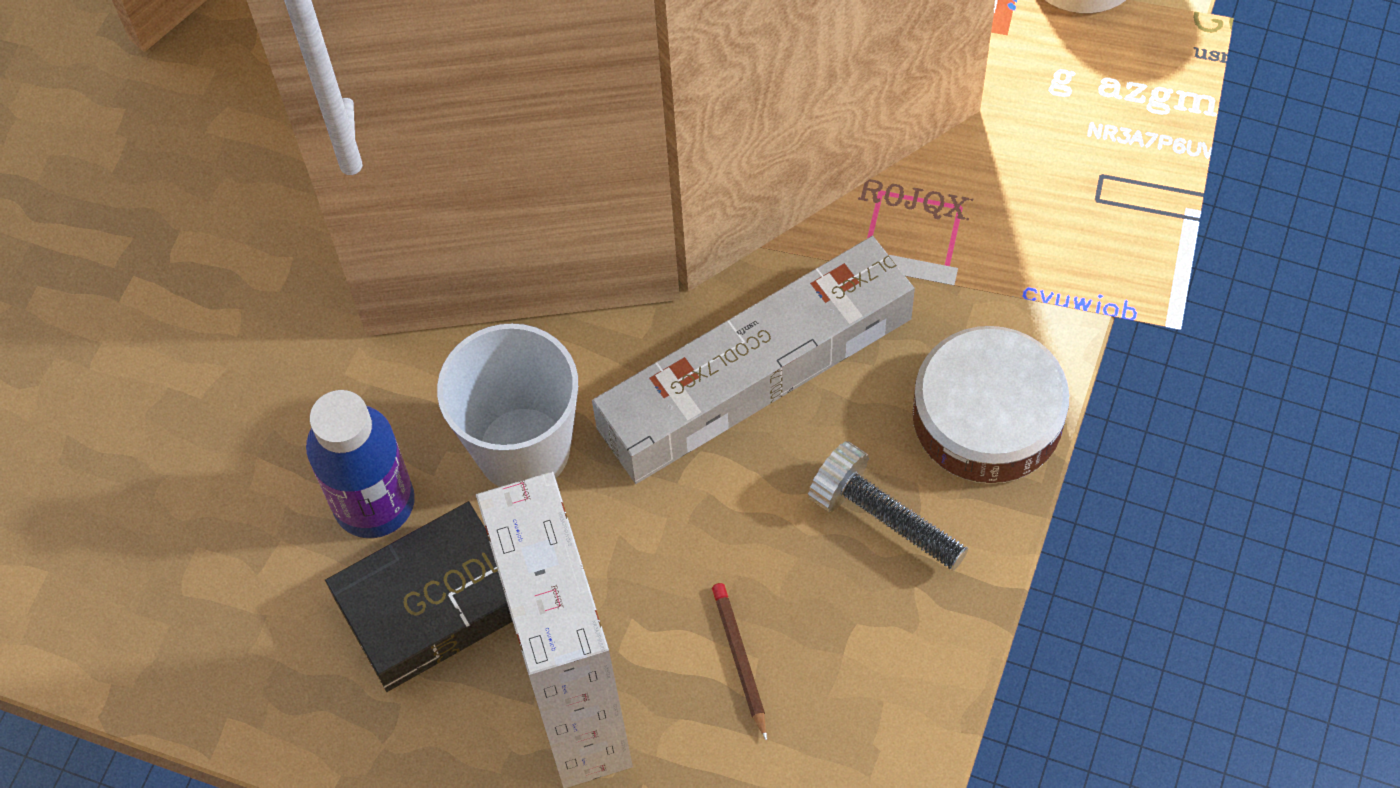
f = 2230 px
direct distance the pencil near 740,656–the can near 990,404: 0.6 ft.
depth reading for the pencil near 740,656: 3.9 ft.
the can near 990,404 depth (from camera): 4.0 ft.
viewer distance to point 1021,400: 4.0 ft.
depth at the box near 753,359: 4.1 ft.
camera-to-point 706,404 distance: 4.0 ft.
